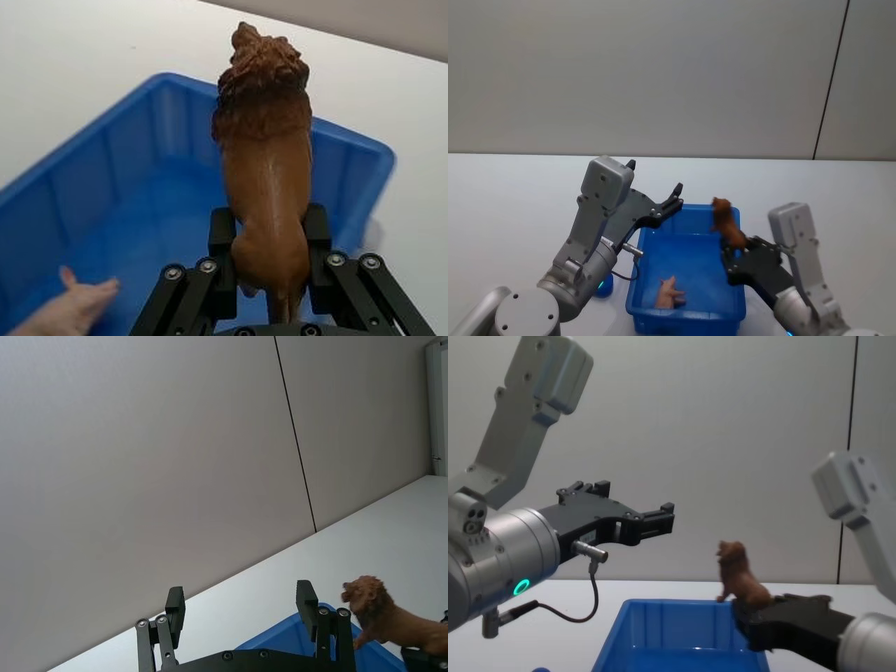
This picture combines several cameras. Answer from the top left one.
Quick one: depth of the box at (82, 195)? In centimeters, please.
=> Approx. 30.6cm
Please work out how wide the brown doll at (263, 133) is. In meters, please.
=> Approx. 0.029m
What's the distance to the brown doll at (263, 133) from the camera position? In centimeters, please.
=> Approx. 16.2cm
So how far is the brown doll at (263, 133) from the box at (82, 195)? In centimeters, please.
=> Approx. 18.8cm
